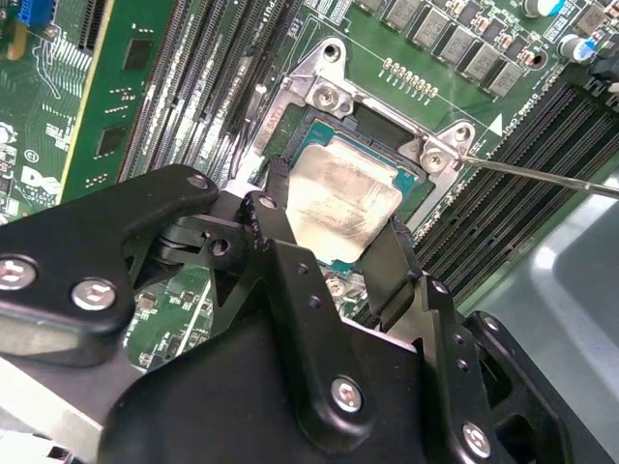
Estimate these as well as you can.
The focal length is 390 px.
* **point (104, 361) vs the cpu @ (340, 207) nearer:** point (104, 361)
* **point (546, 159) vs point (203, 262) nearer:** point (203, 262)
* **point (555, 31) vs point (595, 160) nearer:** point (555, 31)
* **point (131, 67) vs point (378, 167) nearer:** point (131, 67)
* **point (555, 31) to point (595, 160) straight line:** 0.052 meters
